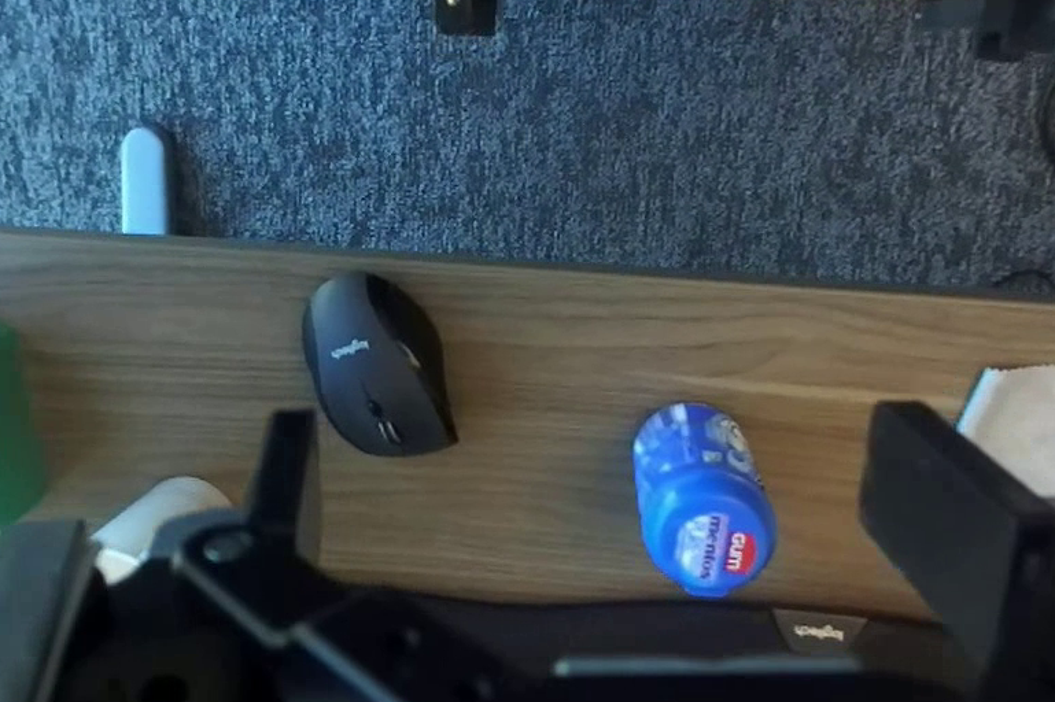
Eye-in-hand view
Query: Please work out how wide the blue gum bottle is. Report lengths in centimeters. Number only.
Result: 5.4
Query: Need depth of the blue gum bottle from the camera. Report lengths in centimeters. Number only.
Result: 42.2
